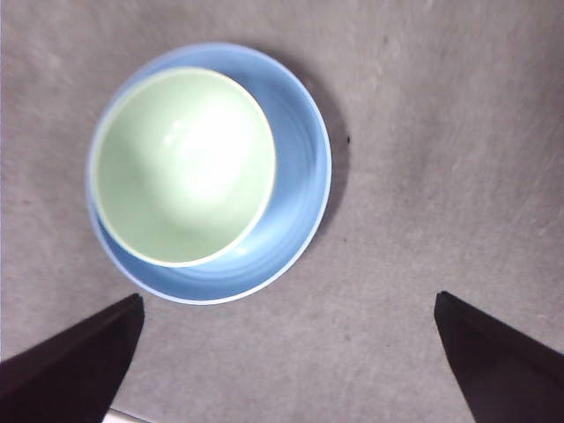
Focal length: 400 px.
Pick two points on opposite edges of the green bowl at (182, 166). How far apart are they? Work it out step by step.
Real size ≈ 13.7 cm
Opposite edges: (182, 68), (182, 266)
Apparent size = 266 - 68 = 198 px
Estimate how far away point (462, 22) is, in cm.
29.3
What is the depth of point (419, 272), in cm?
28.5
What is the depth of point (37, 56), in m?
0.378
